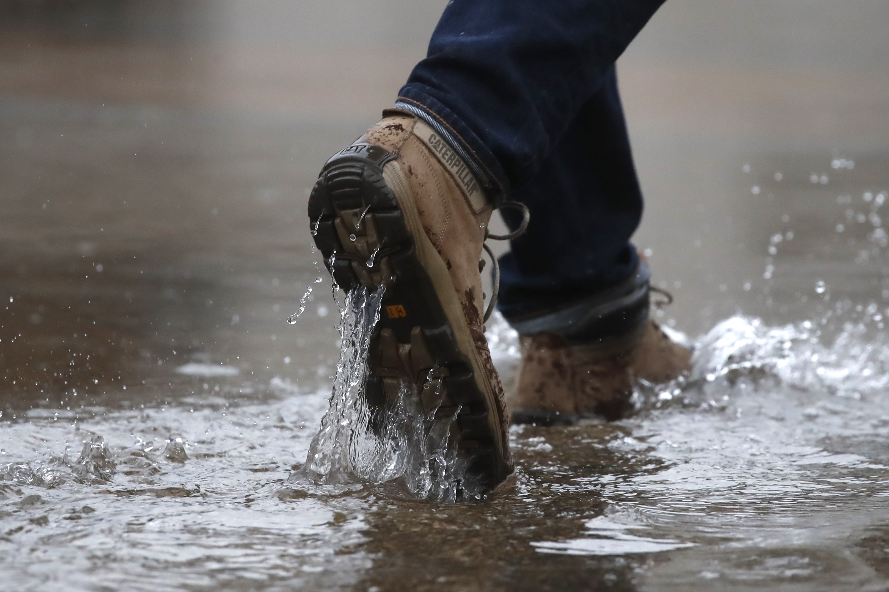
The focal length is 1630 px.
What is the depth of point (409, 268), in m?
1.229
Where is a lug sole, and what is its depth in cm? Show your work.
Location: (404, 312)
Endpoints: (330, 165), (490, 487)
Apparent span = sqrt((490 - 330)^2 + (487 - 165)^2) = 360 px
Actual span ≈ 27.5 cm
Depth = focal length * actual span / apparent span = 1630 * 27.5 / 360 = 124.5 cm
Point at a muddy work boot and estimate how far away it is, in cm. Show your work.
Location: (423, 279)
Endpoints: (372, 127), (484, 486)
Apparent span = sqrt((484 - 372)^2 + (486 - 127)^2) = 376 px
Actual span ≈ 28.9 cm
Depth = focal length * actual span / apparent span = 1630 * 28.9 / 376 = 125.3 cm
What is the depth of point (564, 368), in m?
1.582
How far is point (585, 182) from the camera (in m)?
1.571
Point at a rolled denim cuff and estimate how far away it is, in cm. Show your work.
Location: (596, 313)
Endpoints: (521, 335), (647, 297)
Apparent span = sqrt((647 - 521)^2 + (335 - 297)^2) = 132 px
Actual span ≈ 12.7 cm
Depth = focal length * actual span / apparent span = 1630 * 12.7 / 132 = 156.8 cm
